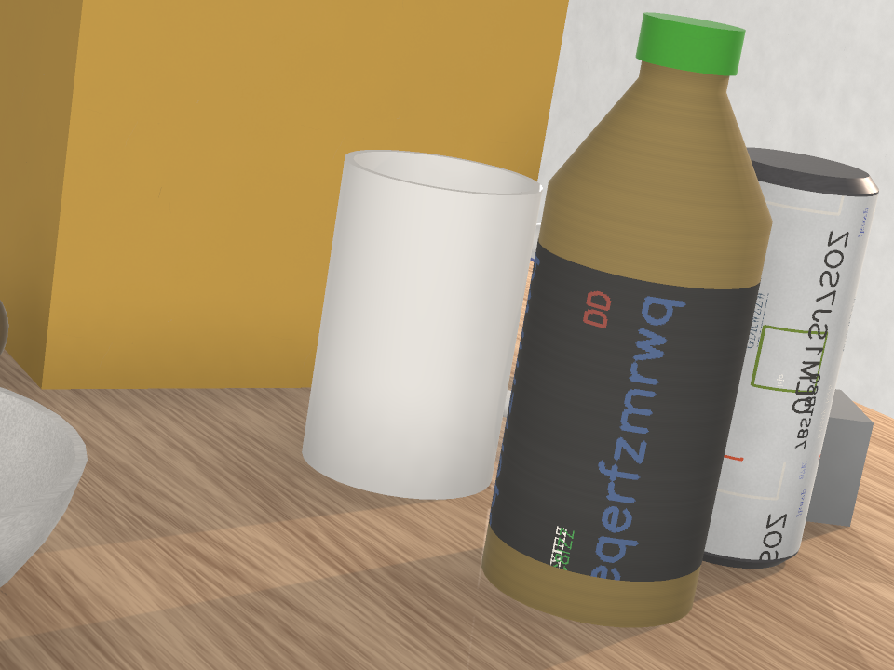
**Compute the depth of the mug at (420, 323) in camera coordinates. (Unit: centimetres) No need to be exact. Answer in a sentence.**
It's 60 centimetres away.

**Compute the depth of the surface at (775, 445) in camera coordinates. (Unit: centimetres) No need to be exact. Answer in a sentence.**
It's 59 centimetres away.

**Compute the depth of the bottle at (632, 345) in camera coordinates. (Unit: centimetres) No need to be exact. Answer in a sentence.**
It's 52 centimetres away.

